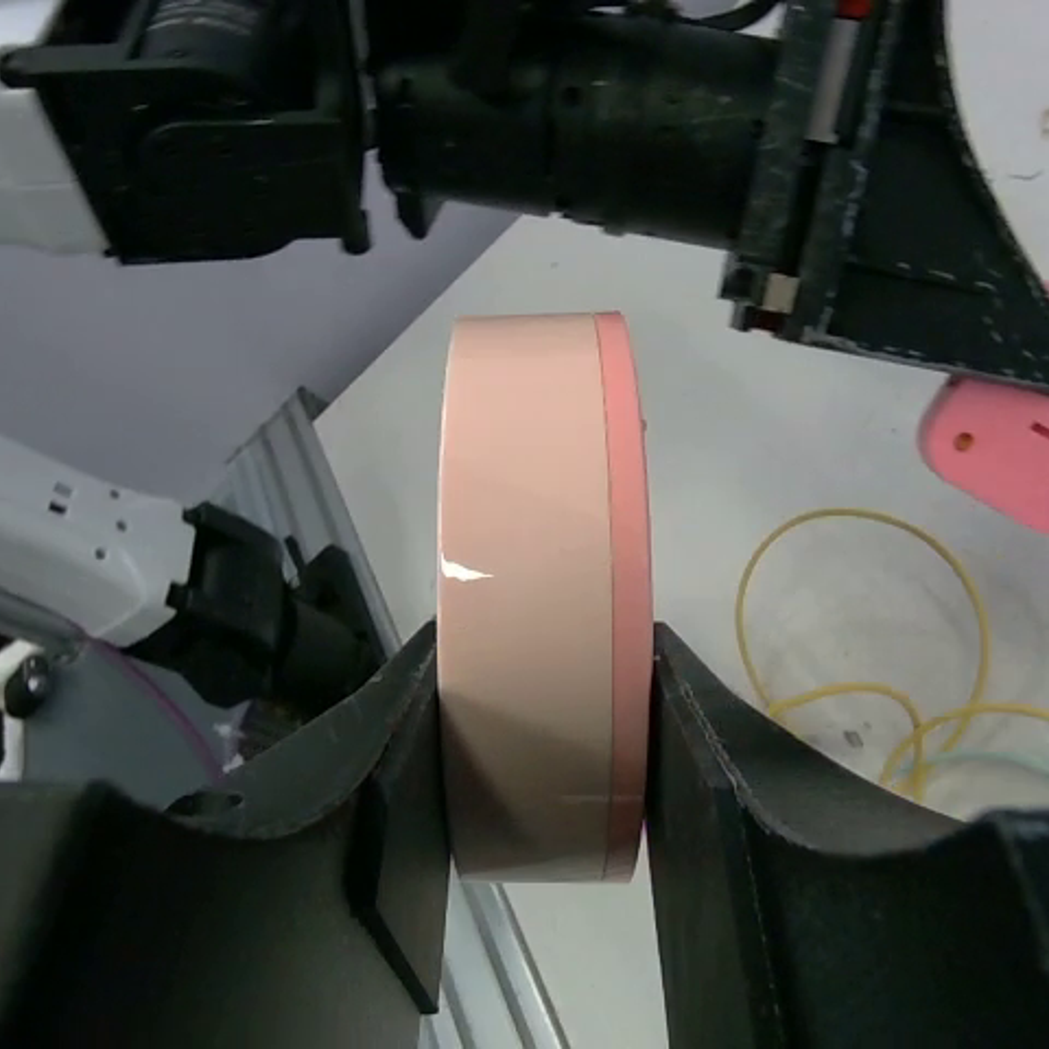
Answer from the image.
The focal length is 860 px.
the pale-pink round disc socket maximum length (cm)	8.1
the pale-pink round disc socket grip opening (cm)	2.7
